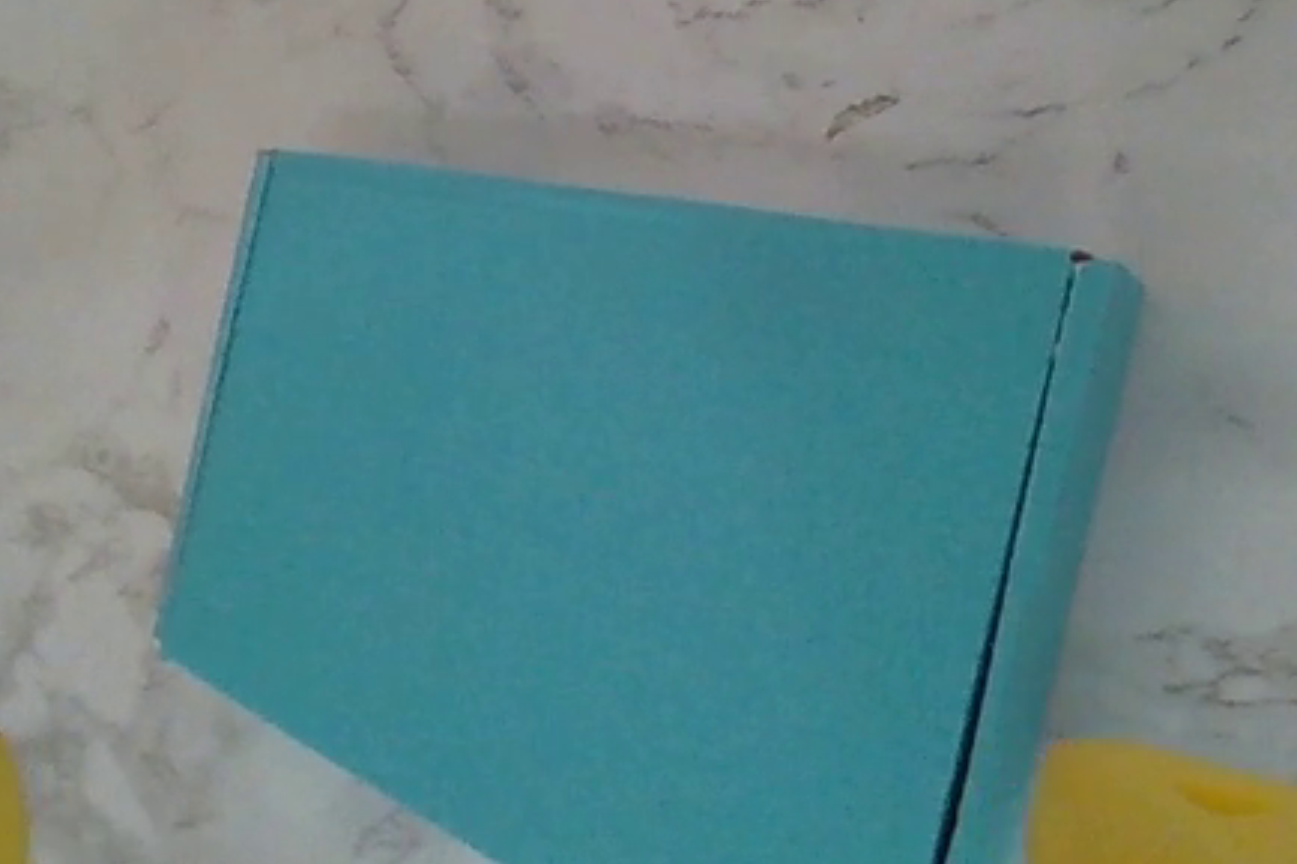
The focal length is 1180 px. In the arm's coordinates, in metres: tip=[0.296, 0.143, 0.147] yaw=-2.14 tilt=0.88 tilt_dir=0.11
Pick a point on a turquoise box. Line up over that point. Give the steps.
Turquoise box: pixel (644, 527)
Spot straight below the gripper: (961, 704)
Offset right in the picture ≈ -0.053 m
Offset up in the picture ≈ 0.028 m
Picture right, in the arm's axes = (cos(yaw), sin(yaw)) = (cos(-2.14), sin(-2.14)) = (-0.539, -0.842)
Picture up, in the arm's axes = (-sin(yaw), cos(yaw)) = (0.842, -0.539)
Move = offset right * picture right + offset up * picture up = -0.053 * (-0.539, -0.842) + 0.028 * (0.842, -0.539) = (0.052, 0.030) m
Goal = tip + move = (0.296, 0.143) + (0.052, 0.030) = (0.348, 0.173) m
Length of the move = sqrt(0.052^2 + 0.030^2) = 0.060 m
Lined up to begin with (within 0.02 m)? 0.060 >= 0.02, so no
